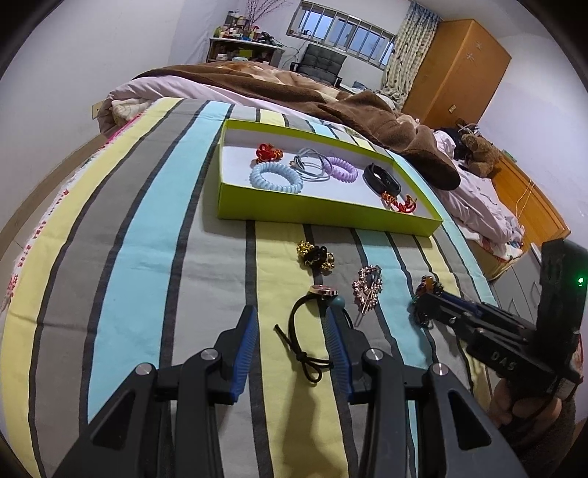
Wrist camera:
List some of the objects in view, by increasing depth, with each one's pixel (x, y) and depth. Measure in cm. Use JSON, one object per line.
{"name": "black hair tie", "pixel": [319, 365], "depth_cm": 12.8}
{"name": "black wristband", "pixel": [324, 296], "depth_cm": 15.3}
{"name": "beaded hair clip", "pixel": [366, 289], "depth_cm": 17.8}
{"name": "green box", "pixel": [333, 202], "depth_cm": 18.6}
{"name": "light blue coil bracelet", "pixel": [256, 180], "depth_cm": 21.3}
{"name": "red hair tie", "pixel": [265, 152], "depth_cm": 23.5}
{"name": "red hair tie", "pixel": [409, 206], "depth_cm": 27.3}
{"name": "purple coil hair tie", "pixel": [348, 173], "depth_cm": 27.8}
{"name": "black wristband", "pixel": [379, 179], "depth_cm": 32.8}
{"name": "brown blanket", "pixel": [364, 112], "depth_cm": 67.6}

